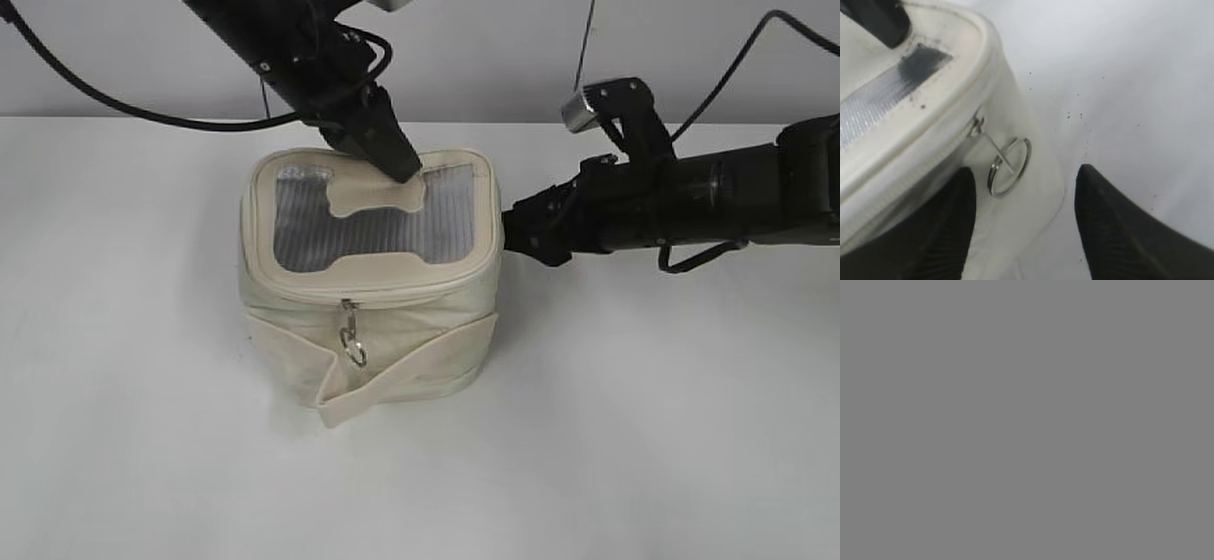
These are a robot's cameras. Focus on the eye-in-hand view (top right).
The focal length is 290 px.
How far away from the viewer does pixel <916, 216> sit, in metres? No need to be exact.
0.08 m.
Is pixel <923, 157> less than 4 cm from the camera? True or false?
False.
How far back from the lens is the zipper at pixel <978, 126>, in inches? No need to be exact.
4 in.
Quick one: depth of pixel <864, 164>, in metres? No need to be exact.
0.09 m.
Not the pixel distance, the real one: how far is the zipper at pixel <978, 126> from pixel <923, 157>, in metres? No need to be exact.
0.02 m.
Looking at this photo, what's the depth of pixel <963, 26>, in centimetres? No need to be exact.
11 cm.
